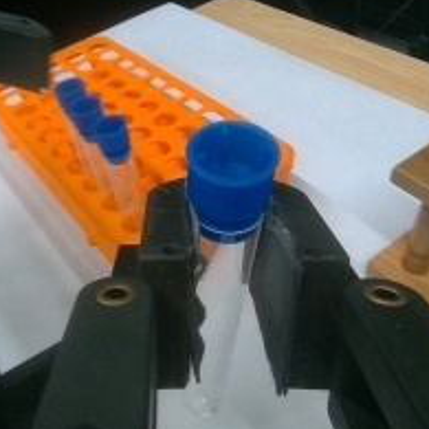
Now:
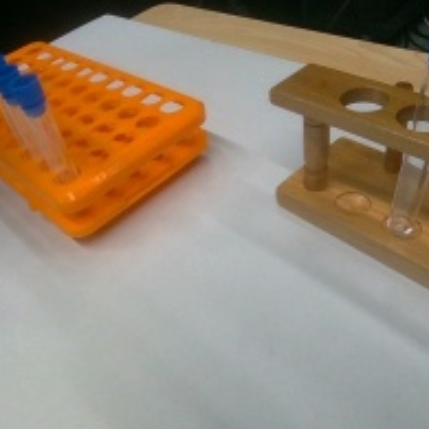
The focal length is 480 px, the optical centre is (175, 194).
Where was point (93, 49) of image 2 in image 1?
[157, 46]
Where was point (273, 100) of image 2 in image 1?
[396, 180]
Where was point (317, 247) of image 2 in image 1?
hidden
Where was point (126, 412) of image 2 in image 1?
out of view
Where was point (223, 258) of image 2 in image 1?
hidden
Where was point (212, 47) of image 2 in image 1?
[288, 60]
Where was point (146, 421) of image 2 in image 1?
out of view
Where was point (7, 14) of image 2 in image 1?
out of view
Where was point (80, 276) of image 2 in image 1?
hidden
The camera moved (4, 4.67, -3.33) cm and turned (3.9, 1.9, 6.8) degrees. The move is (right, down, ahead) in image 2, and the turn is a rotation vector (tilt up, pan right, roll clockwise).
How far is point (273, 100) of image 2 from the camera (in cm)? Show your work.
Match in image 1: (396, 180)
Lens distortion: small
Without the rotation = (396, 180) rotated by (-3.9, -1.9, -6.8) degrees = (375, 188)
Disparity in x = 375 - 273 = 102 px
Pixels from centre = 375 - 175 = 200 px
Depth = (focal length * move right - pixels from centre * move ahead) / disparity = (480 * 4 - 200 * (-3.33)) / 102 = (1920 - (-666)) / 102 = 2586 / 102 = 25.4 cm
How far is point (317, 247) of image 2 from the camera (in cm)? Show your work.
Match in image 1: hidden, so can't triangulate
Depth ≈ 27.6 cm
